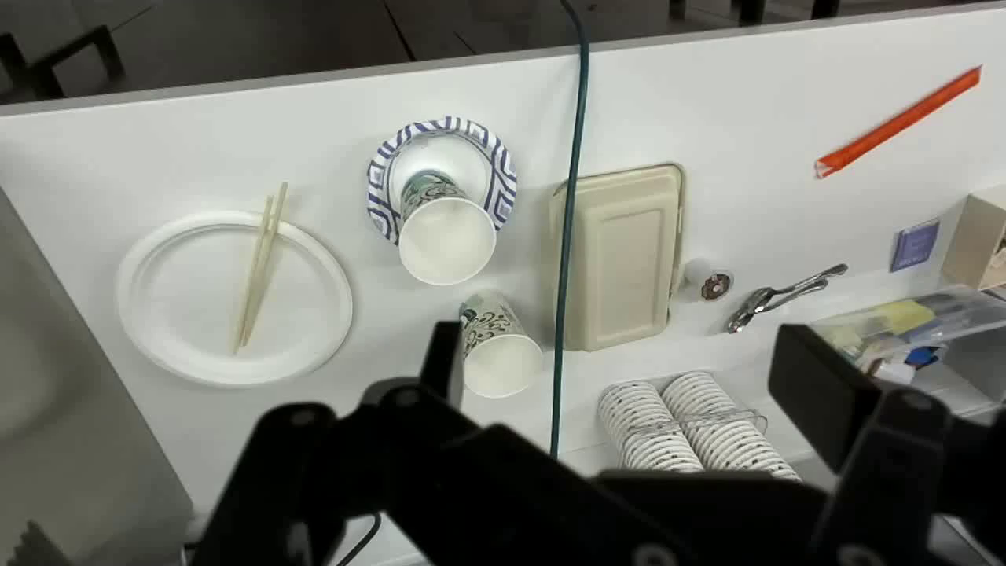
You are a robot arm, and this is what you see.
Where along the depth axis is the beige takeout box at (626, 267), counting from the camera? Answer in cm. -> roughly 63.5 cm
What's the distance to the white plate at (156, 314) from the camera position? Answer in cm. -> roughly 60.4 cm
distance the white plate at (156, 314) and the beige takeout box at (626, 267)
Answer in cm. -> roughly 50.2 cm
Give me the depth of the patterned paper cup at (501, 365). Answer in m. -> roughly 0.622 m
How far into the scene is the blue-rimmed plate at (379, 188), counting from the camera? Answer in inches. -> roughly 22.2 in
